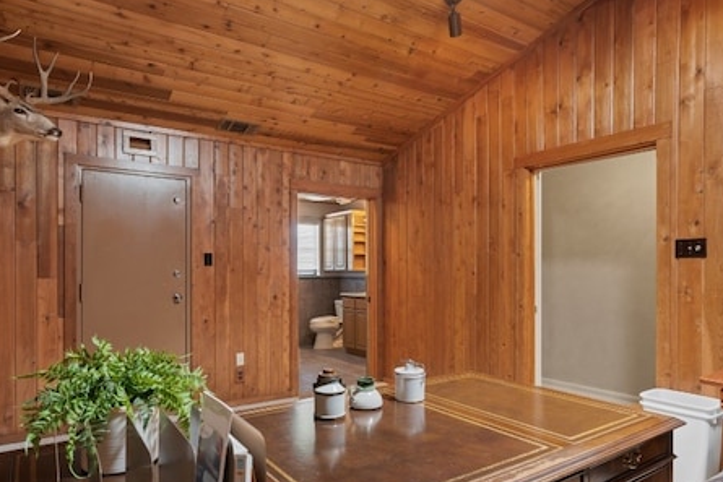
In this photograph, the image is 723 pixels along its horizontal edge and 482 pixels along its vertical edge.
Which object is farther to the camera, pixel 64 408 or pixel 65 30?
pixel 65 30

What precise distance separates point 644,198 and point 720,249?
1606 millimetres

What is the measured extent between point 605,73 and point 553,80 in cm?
40

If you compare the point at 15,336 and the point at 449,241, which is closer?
the point at 15,336

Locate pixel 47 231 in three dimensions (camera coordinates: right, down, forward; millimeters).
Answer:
(-2293, -64, 3675)

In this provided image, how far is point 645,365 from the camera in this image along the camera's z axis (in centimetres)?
442

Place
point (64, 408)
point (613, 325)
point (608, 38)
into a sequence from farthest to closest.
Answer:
1. point (613, 325)
2. point (608, 38)
3. point (64, 408)

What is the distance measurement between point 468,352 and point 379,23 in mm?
2784

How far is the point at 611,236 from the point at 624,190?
1.40 ft

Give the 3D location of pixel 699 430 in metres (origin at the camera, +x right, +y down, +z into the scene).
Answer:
(1.83, 1.03, 2.66)

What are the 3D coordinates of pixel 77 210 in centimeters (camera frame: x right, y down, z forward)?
(-213, -22, 379)

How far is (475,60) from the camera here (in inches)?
165

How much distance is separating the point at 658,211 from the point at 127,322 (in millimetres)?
3954

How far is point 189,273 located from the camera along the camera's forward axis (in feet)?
13.9

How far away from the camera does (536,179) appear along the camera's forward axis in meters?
4.17

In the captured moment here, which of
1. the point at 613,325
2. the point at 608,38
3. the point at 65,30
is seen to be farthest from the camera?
the point at 613,325

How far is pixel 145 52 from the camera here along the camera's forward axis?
3437mm

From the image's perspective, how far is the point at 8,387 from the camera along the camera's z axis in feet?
11.4

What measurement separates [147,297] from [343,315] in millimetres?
3757

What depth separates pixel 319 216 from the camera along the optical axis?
338 inches

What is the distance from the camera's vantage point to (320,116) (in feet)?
14.7

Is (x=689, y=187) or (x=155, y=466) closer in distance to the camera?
(x=155, y=466)

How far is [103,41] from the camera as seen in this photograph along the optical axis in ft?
10.8
